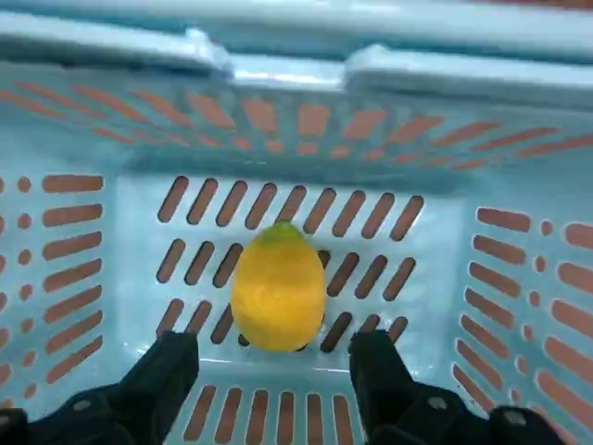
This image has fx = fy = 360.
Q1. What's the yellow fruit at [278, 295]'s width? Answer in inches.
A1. 2.4 in or so.

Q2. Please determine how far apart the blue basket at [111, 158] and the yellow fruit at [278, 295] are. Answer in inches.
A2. 5.9 in

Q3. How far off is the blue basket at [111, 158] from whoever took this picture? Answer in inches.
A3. I'd estimate 9.7 in.

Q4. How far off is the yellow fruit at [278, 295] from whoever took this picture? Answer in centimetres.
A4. Roughly 22.1 cm.

